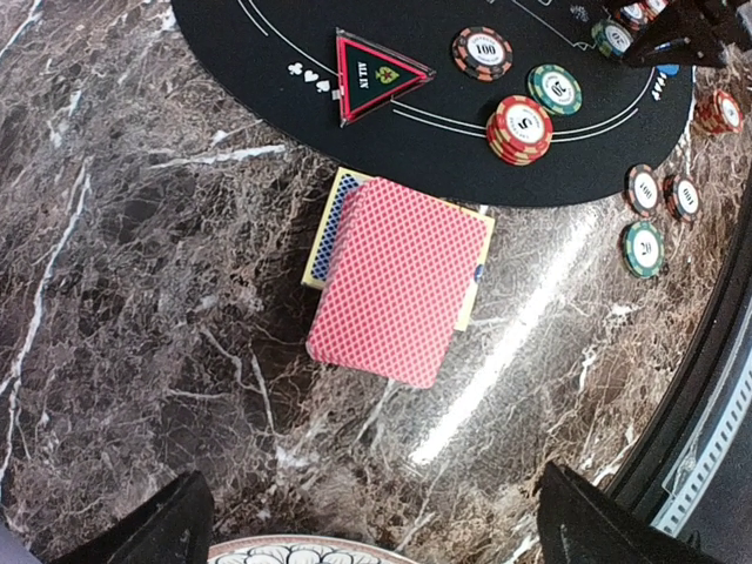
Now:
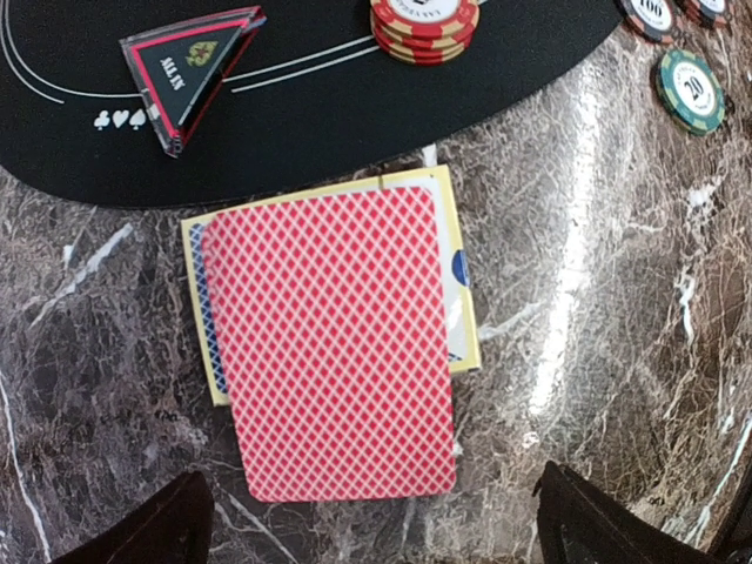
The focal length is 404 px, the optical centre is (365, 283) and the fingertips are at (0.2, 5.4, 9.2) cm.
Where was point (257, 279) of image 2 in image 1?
[380, 225]
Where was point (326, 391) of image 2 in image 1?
[387, 308]
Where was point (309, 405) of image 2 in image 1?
[375, 312]
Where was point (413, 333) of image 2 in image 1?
[446, 299]
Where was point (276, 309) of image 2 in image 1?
[382, 246]
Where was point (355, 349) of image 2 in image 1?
[414, 293]
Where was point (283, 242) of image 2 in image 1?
[402, 215]
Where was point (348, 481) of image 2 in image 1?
[377, 363]
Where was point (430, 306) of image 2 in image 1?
[460, 288]
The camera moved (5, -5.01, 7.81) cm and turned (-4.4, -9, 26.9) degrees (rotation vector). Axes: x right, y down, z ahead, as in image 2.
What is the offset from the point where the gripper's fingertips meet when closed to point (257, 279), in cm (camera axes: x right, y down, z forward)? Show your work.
In image 1: (380, 225)
Lens distortion: small
Without the rotation = (380, 225) rotated by (4.4, 9, -26.9) degrees = (407, 178)
Disparity in x = 407 − 257 = 150 px
Pixels from centre = 407 − 365 = 42 px
Depth = (focal length × move right − pixels from centre × move ahead) / disparity = (404 × 5 − 42 × 7.81) / 150 = (2020 − 328.02) / 150 = 1691.98 / 150 = 11.3 cm
Right of the camera = (x − centre x) × depth / focal length = (257 − 365) × 11.3 / 404 = -3.0 cm
Down from the camera = (y − centre y) × depth / focal length = (279 − 283) × 11.3 / 404 = -0.1 cm
From the fingertips = (right, down, depth) − fingertips = (-3.0, -0.1, 11.3) − (0.2, 5.4, 9.2) = (-3.2, -5.5, 2.1) cm
If I closed now, would that point be between the fingertips? no
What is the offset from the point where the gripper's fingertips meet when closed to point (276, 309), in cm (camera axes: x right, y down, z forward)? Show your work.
In image 1: (382, 246)
Lens distortion: small
Without the rotation = (382, 246) rotated by (4.4, 9, -26.9) degrees = (418, 196)
Disparity in x = 418 − 276 = 142 px
Pixels from centre = 418 − 365 = 53 px
Depth = (focal length × move right − pixels from centre × move ahead) / disparity = (404 × 5 − 53 × 7.81) / 142 = (2020 − 413.93) / 142 = 1606.07 / 142 = 11.3 cm
Right of the camera = (x − centre x) × depth / focal length = (276 − 365) × 11.3 / 404 = -2.5 cm
Down from the camera = (y − centre y) × depth / focal length = (309 − 283) × 11.3 / 404 = 0.7 cm
From the fingertips = (right, down, depth) − fingertips = (-2.5, 0.7, 11.3) − (0.2, 5.4, 9.2) = (-2.7, -4.7, 2.1) cm
If I closed now, would that point be between the fingertips? no
